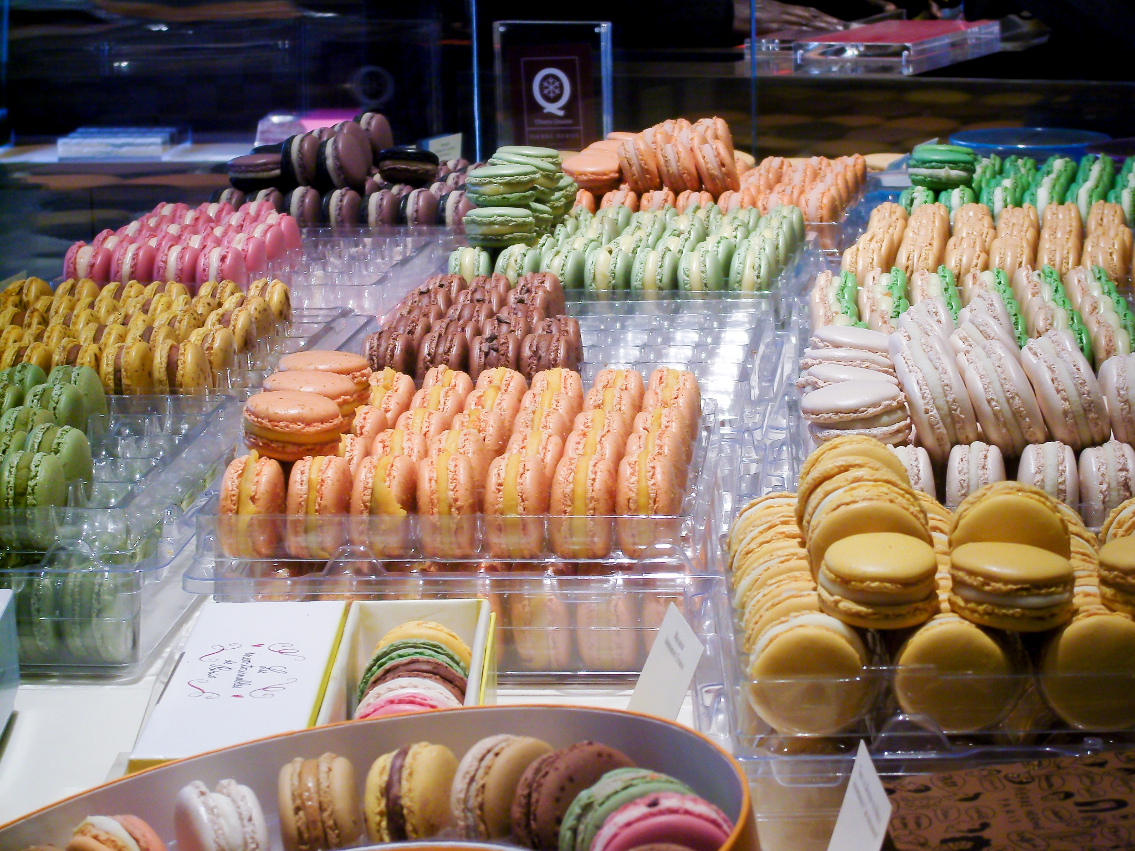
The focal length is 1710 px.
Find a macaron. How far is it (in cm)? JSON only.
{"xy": [957, 674], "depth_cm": 54.9}
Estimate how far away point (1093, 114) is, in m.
1.591
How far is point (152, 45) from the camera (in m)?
1.726
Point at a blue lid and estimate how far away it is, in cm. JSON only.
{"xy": [1028, 141], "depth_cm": 148.5}
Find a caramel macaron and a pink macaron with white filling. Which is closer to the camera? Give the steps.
Caramel macaron: at (879, 581), depth ≈ 54.6 cm
Pink macaron with white filling: at (1066, 390), depth ≈ 70.7 cm
Compare the depths: 54.6 < 70.7
Closer: caramel macaron
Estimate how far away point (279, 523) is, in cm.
68.2
